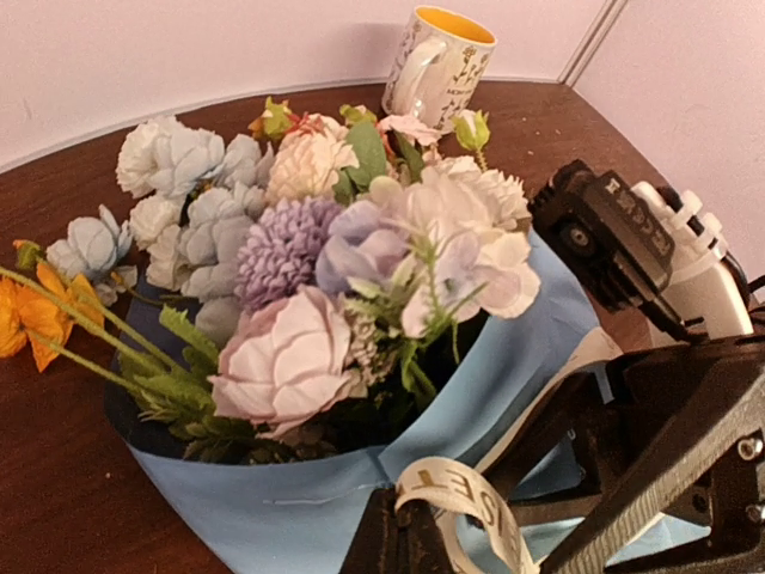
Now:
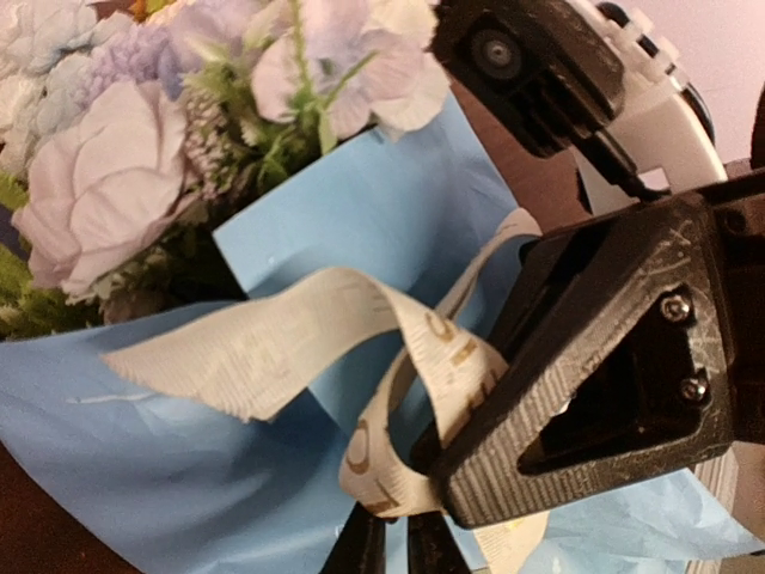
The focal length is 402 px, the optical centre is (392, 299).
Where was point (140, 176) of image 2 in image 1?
[325, 377]
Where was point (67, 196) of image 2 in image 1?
[267, 383]
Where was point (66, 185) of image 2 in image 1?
[266, 376]
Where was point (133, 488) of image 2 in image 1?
[291, 555]
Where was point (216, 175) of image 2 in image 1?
[373, 366]
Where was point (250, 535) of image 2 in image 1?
out of view
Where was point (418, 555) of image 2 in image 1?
on the gripper
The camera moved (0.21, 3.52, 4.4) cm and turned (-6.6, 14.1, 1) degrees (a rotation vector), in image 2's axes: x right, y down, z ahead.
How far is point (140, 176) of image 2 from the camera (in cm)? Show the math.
In image 1: (325, 377)
Lens distortion: too large to triangulate
Depth ≈ 6.9 cm
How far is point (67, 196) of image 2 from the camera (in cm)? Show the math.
In image 1: (267, 383)
Lens distortion: too large to triangulate
Depth ≈ 6.3 cm
